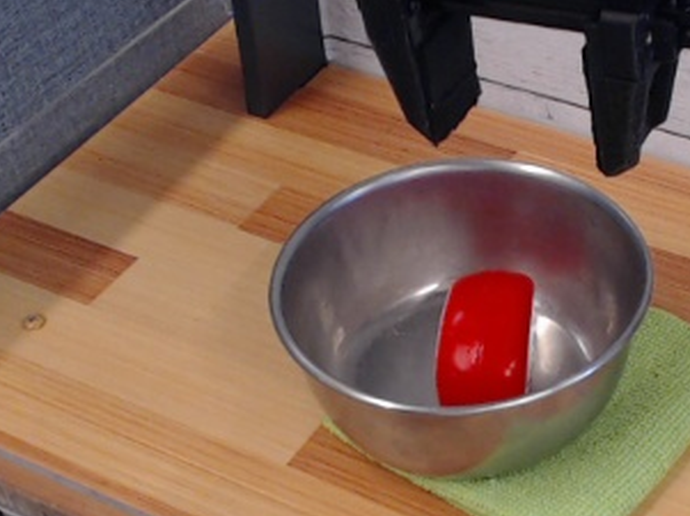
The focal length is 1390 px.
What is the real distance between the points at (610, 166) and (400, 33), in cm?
6.4
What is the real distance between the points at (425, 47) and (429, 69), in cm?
0.7
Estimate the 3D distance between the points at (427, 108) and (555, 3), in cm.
5.3
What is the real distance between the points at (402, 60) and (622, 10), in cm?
6.8
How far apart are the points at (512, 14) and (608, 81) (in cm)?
3.2
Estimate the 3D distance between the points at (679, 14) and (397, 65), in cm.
8.1
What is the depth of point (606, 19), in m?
0.325
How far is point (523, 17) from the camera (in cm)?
34.8
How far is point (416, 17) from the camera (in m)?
0.358
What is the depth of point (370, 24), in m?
0.360
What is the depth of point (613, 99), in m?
0.341
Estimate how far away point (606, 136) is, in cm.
35.2
